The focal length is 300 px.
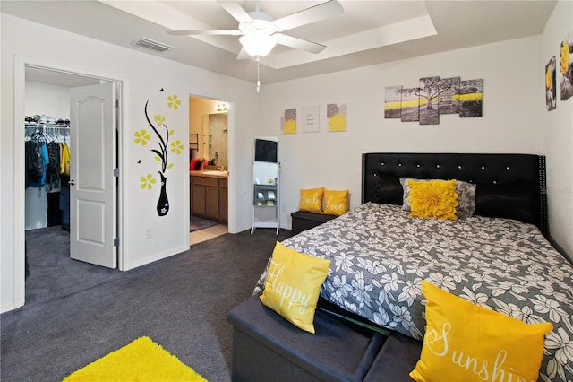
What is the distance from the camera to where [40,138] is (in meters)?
4.93

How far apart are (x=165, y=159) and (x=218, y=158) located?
2.39m

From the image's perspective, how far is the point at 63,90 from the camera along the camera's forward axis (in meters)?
5.34

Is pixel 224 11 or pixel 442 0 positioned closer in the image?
pixel 442 0

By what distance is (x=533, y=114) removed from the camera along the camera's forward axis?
3.05 m

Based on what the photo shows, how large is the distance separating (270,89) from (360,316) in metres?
4.20

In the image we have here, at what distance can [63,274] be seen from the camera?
10.4 feet

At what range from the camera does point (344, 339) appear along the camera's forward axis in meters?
1.49

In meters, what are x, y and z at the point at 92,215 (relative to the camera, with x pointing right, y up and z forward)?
(-2.23, -0.28, 3.47)

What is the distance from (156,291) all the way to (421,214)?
8.61 ft

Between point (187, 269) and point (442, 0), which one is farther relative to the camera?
point (187, 269)

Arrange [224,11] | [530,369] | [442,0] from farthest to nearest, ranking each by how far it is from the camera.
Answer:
1. [224,11]
2. [442,0]
3. [530,369]

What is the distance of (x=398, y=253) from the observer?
1.83 meters

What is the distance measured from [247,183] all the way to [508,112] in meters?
3.58

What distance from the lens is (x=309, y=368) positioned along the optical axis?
4.42 feet

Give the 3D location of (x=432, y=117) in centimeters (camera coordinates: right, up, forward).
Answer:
(173, 86, 357)

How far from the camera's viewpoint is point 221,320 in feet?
7.71

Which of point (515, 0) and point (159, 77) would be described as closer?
point (515, 0)

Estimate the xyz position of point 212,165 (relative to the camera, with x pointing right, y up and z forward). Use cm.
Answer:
(-152, 52, 618)

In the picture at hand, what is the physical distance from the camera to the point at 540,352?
1030mm

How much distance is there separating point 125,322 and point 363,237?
1.92 metres

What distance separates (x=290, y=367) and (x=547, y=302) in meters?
1.14

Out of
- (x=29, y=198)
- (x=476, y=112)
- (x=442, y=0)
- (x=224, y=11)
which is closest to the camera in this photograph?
(x=442, y=0)
